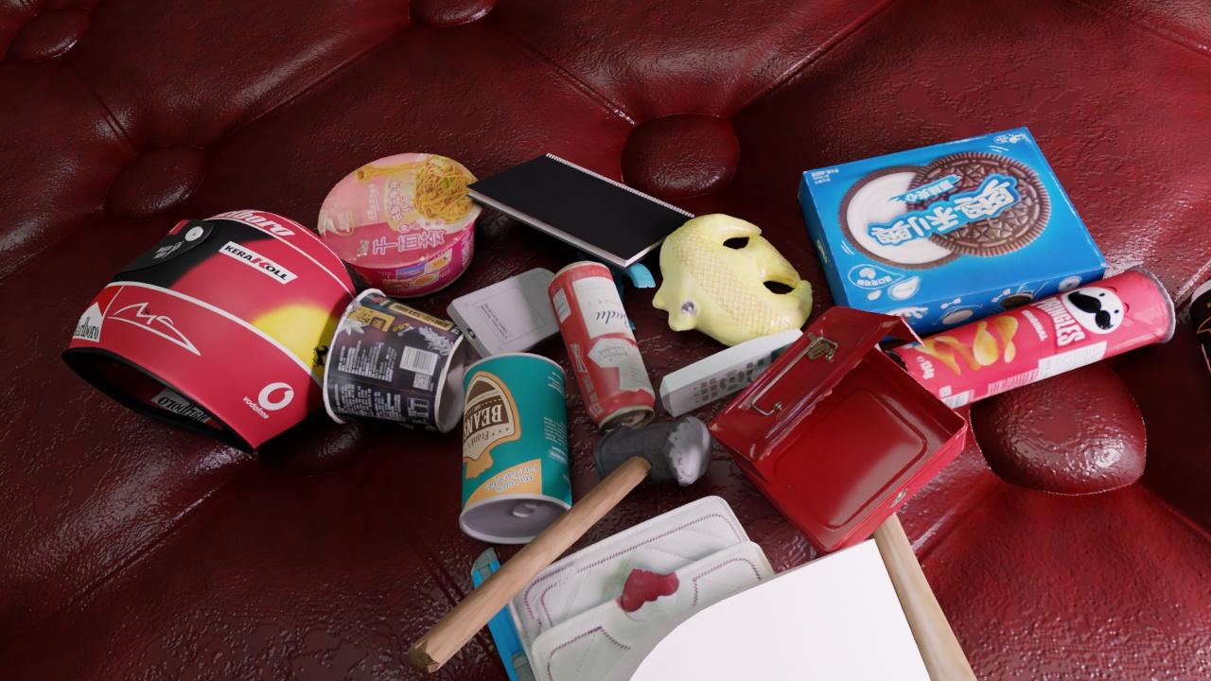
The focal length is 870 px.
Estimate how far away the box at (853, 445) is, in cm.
69.8
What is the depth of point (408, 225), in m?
0.935
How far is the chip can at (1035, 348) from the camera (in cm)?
77.6
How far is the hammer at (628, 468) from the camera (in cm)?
67.2
